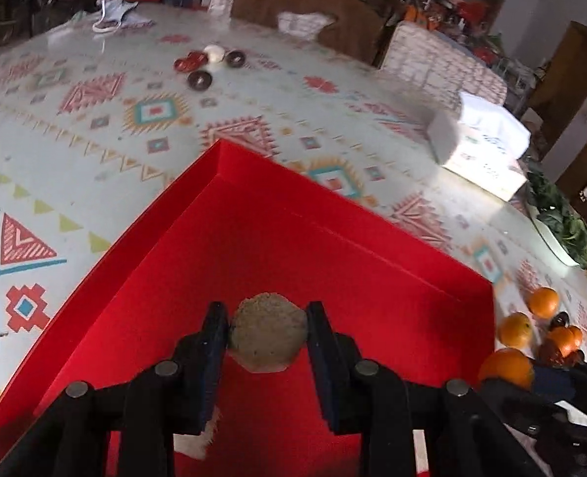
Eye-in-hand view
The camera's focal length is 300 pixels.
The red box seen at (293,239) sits 0.20 m from the camera.
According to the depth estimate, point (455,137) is 0.32 m from the camera.
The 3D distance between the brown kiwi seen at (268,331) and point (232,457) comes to 0.08 m.
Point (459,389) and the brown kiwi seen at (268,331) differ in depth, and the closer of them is point (459,389).
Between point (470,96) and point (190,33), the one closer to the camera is point (470,96).
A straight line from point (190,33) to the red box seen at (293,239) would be 0.44 m long.
